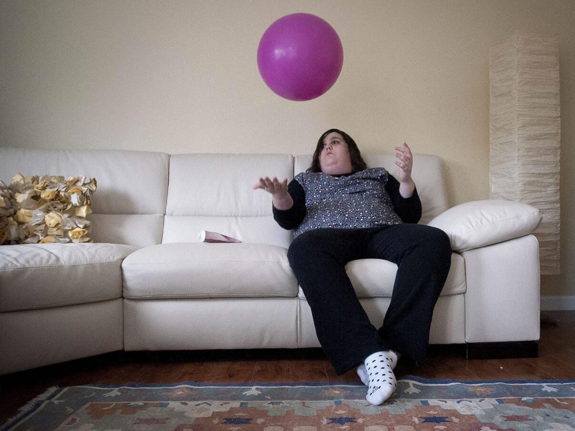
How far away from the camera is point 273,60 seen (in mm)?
1735

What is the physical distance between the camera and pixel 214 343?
159cm

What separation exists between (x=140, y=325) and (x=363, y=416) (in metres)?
0.87

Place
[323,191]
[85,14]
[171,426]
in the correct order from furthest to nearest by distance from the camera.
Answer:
[85,14], [323,191], [171,426]

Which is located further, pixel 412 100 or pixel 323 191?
pixel 412 100

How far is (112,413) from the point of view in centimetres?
114

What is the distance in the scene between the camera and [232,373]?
4.89ft

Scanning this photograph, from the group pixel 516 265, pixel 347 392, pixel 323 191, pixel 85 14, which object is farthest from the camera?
pixel 85 14

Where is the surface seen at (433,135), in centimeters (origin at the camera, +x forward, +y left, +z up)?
(256, -84, 46)

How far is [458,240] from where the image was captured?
63.4 inches

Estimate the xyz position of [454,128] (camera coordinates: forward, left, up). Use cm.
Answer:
(257, -97, 50)

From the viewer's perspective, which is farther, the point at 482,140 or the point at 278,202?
the point at 482,140

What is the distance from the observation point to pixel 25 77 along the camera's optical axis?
246cm

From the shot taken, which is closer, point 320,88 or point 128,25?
point 320,88

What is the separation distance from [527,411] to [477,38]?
7.12 feet

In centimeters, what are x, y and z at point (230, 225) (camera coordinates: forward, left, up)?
(215, 27, -5)

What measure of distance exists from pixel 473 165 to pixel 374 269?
1.36 metres

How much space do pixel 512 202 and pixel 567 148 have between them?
4.06ft

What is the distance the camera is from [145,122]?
2.49m

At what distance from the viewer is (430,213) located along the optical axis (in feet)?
7.29

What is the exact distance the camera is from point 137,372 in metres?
1.52

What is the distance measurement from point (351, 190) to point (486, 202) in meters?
0.54

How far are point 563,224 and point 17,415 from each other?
276cm
